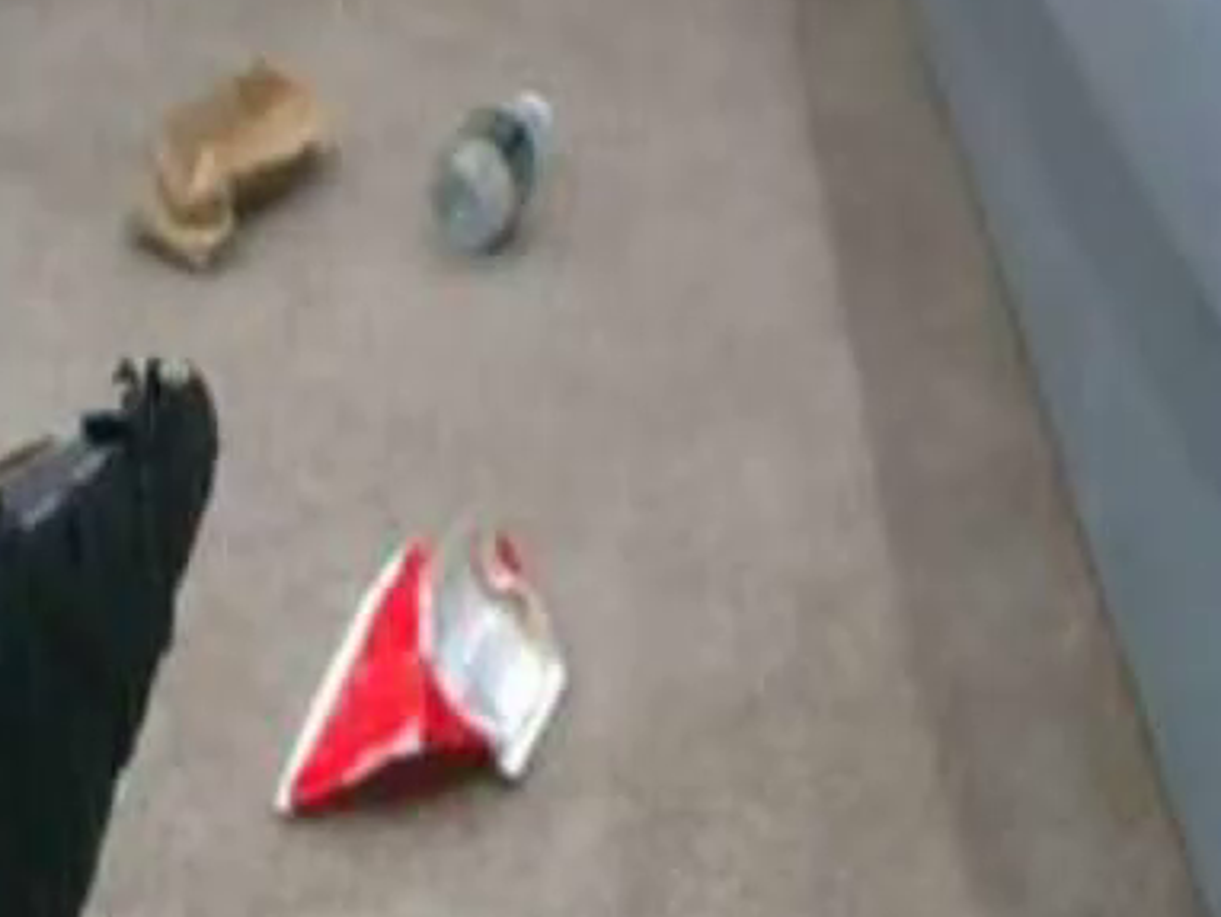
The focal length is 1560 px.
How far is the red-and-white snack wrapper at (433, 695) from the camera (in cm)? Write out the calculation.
True size ≈ 10.0 cm
Edge pixels: (341, 649), (535, 746)
Size in pixels = √((535 − 341)² + (746 − 649)²) = 217 px
Depth = focal length × true size ÷ size in pixels = 1560 × 10.0 ÷ 217 = 71.9 cm
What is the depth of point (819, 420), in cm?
97.2
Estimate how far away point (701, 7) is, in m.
1.534
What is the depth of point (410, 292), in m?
1.050
